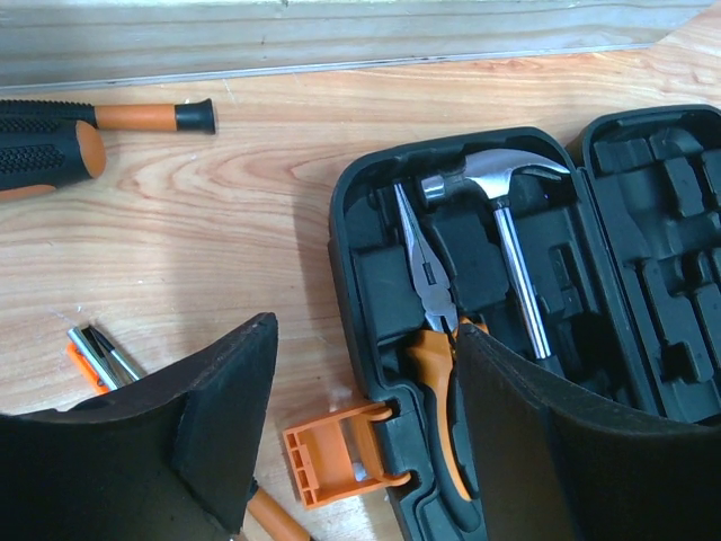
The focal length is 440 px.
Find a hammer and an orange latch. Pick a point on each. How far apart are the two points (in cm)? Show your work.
Hammer: at (489, 169), depth ≈ 21.2 cm
Orange latch: at (329, 473), depth ≈ 19.4 cm
Offset across the image ≈ 15.8 cm
Depth offset = 21.2 - 19.4 = 1.8 cm
Total distance = sqrt(offset across the image^2 + depth offset^2) = sqrt(15.8^2 + 1.8^2) = 15.9 cm
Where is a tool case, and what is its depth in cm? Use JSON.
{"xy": [620, 239], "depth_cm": 26.0}
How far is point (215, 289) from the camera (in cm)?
19.9
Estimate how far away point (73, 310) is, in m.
0.179
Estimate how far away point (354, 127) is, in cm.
23.6
